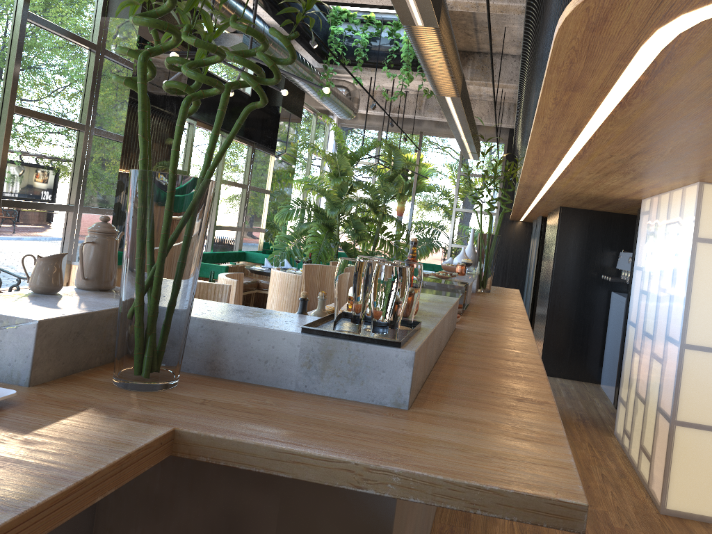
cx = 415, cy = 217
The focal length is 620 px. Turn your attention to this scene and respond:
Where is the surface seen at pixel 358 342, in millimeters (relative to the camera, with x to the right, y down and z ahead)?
(-147, 326, 1612)

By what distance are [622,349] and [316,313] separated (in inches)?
191

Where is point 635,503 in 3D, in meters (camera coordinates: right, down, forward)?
(1.37, 1.78, 3.84)

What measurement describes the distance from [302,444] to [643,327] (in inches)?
158

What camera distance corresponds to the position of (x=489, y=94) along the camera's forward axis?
490 inches

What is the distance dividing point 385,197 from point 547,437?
906 centimetres

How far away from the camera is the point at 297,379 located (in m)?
1.63

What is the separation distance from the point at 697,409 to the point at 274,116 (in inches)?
319

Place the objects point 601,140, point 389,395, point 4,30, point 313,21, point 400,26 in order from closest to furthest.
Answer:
point 313,21
point 389,395
point 601,140
point 4,30
point 400,26

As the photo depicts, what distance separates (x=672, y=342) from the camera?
3911 mm

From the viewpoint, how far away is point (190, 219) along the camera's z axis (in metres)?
1.47

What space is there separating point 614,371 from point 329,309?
4391 millimetres

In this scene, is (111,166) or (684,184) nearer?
(684,184)

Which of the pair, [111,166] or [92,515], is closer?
[92,515]

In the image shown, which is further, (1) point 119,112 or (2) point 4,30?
(1) point 119,112

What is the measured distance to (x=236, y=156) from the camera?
9737 millimetres

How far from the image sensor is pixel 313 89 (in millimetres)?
9764

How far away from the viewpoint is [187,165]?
8.21 m

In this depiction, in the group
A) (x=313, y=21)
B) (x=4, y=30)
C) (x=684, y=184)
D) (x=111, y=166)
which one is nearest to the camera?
(x=313, y=21)

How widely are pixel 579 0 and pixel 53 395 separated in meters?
1.42

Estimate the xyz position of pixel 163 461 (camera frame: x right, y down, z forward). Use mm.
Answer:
(-682, 661, 1674)

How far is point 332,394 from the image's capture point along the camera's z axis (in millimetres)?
1614

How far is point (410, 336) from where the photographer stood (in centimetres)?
178
